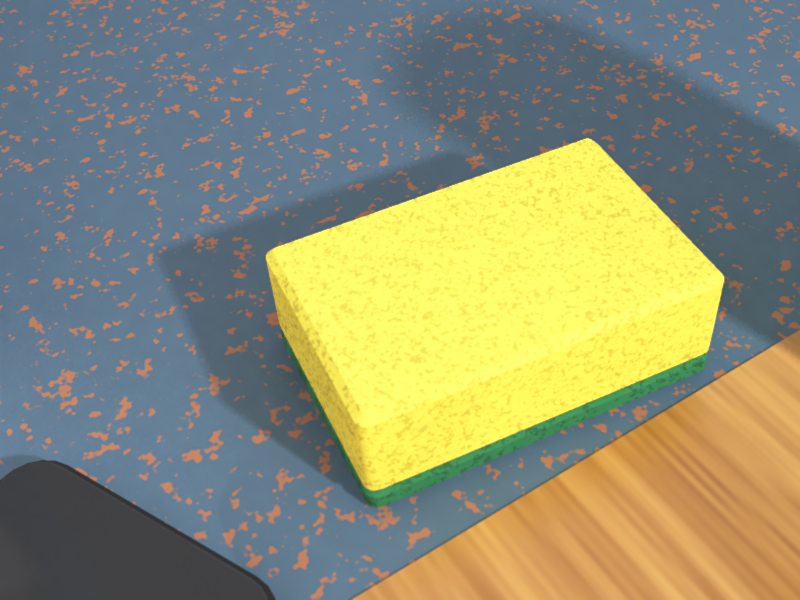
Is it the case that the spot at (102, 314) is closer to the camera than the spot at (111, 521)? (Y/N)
N.
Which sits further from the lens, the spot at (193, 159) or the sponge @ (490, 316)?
The spot at (193, 159).
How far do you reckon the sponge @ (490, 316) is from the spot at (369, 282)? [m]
0.030 meters.
